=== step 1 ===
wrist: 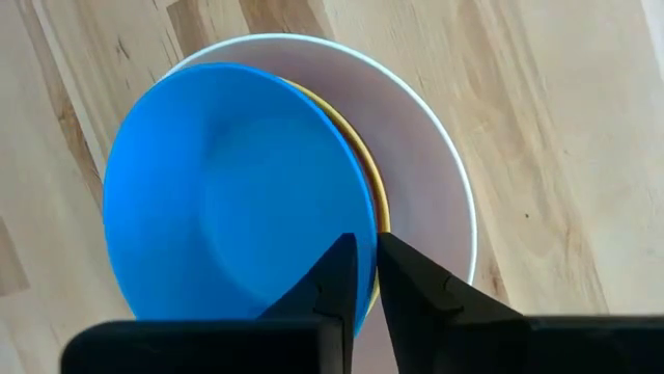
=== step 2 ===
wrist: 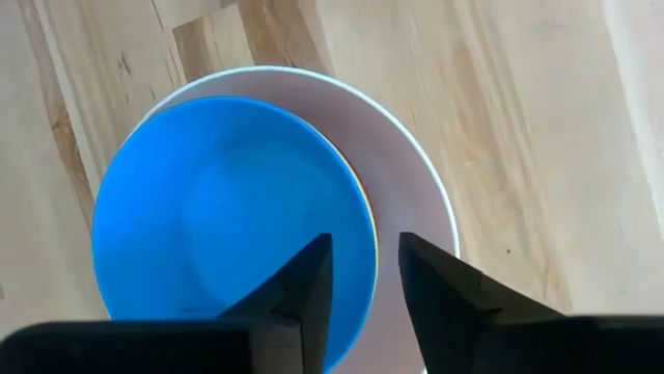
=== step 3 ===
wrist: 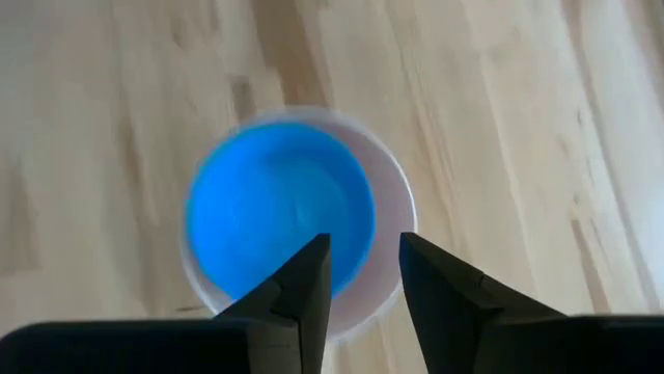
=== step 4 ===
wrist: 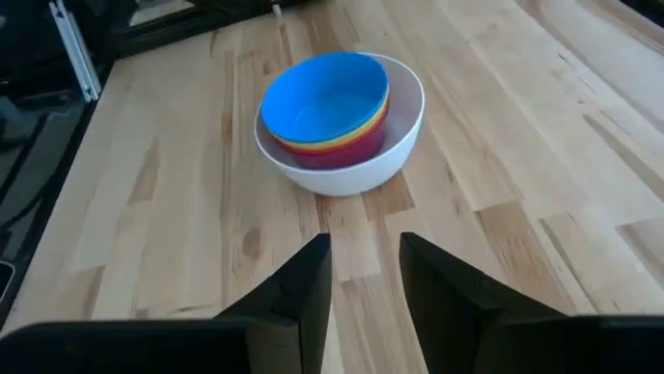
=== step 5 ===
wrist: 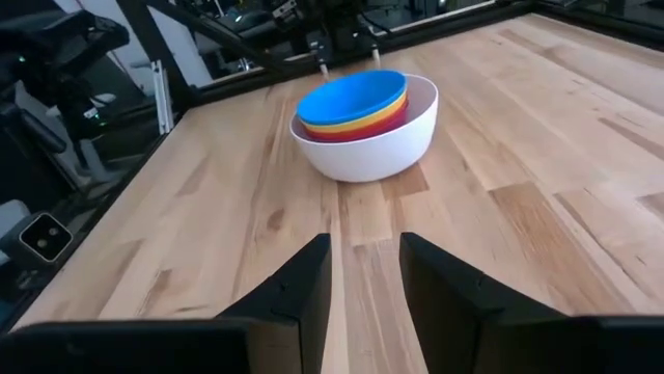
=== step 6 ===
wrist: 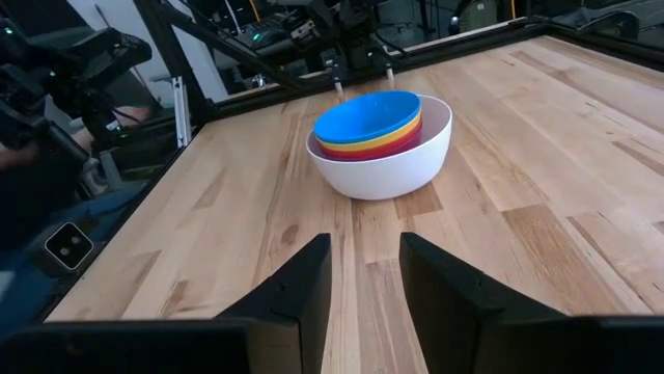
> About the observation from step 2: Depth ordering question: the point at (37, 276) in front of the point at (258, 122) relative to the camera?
no
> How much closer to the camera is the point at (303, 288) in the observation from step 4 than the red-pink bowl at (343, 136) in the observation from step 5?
26.0 cm
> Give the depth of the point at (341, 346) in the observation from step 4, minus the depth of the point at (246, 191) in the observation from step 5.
-15.1 cm
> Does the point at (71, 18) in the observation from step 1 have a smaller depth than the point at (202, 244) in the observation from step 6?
yes
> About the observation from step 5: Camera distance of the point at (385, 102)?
31.8 cm
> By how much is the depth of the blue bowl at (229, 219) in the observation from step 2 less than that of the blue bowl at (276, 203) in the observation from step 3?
8.2 cm
